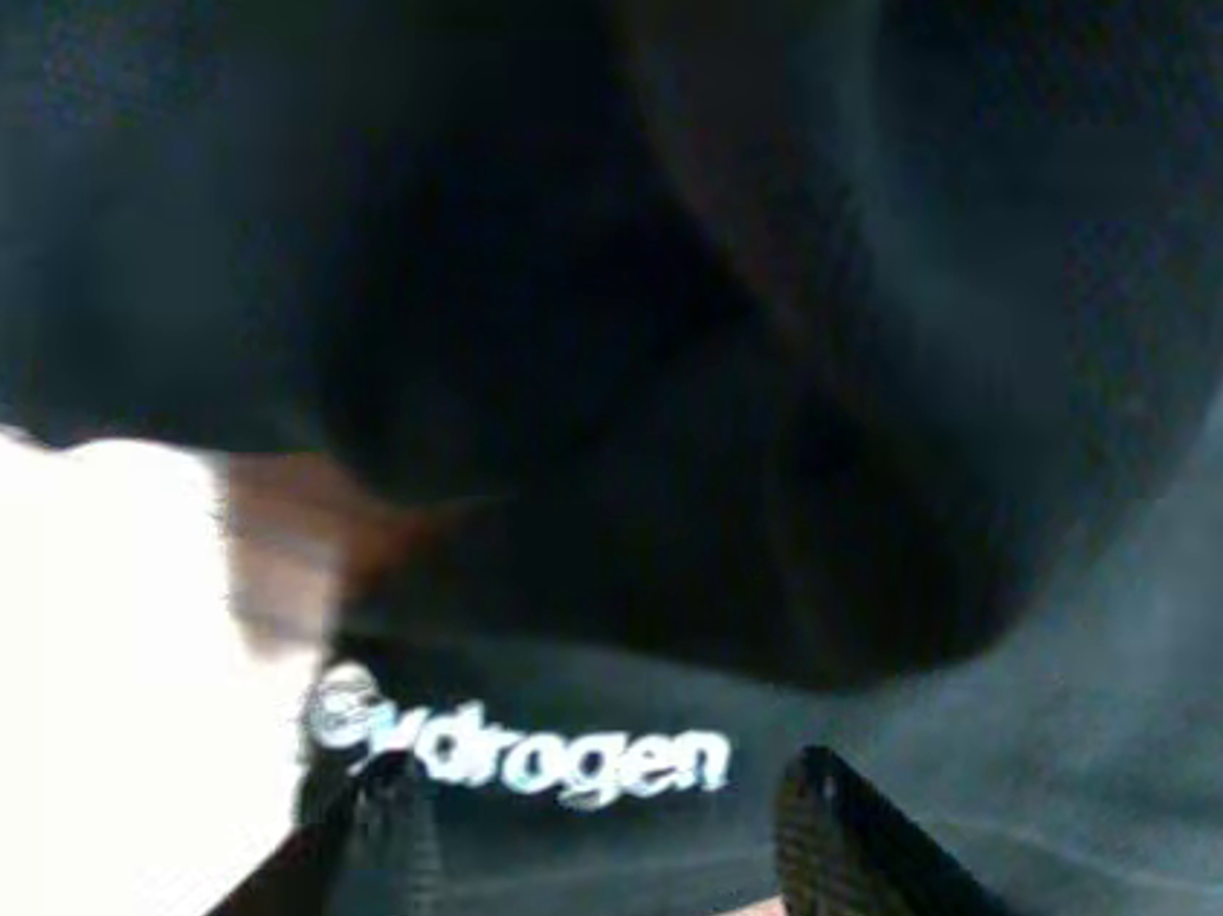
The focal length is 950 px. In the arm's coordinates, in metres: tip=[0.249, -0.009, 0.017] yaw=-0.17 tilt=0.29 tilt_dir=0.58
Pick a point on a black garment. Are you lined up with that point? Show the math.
Black garment: at (1001, 505)
Spot straight below the gripper: (555, 679)
Offset right in the image ~ 0.059 m
Offset up in the image ~ 0.020 m
Image right, in the arm's axes = (cos(yaw), sin(yaw)) = (cos(-0.17), sin(-0.17)) = (0.986, -0.169)
Image up, in the arm's axes = (-sin(yaw), cos(yaw)) = (0.169, 0.986)
Move = offset right * image right + offset up * image up = 0.059 * (0.986, -0.169) + 0.020 * (0.169, 0.986) = (0.062, 0.010) m
Goal = tip + move = (0.249, -0.009) + (0.062, 0.010) = (0.311, 0.001) m
Length of the move = sqrt(0.062**2 + 0.010**2) = 0.063 m
Lined up (within 0.02 m)? 0.063 >= 0.02, so no
